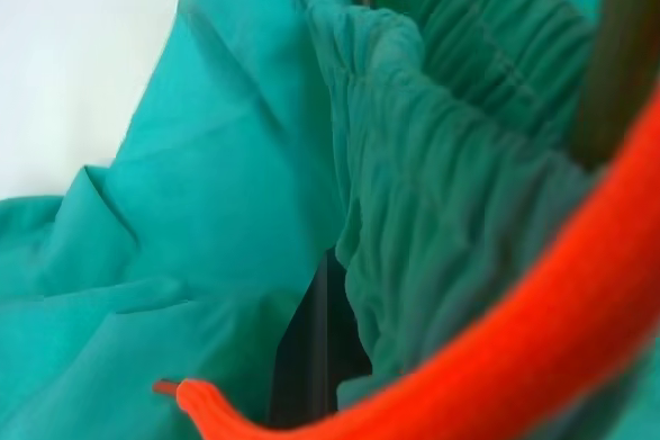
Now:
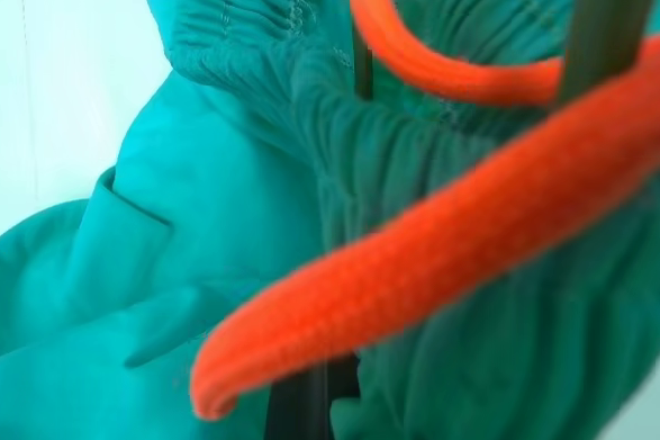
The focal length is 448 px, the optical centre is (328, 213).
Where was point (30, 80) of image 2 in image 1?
out of view
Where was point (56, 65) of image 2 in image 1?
out of view
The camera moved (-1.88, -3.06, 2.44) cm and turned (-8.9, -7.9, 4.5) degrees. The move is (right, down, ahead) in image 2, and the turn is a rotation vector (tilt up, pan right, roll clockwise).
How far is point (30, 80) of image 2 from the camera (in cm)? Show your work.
Match in image 1: out of view, so can't triangulate
Depth ≈ 19.9 cm
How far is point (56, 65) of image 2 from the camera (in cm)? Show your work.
Match in image 1: out of view, so can't triangulate
Depth ≈ 19.5 cm
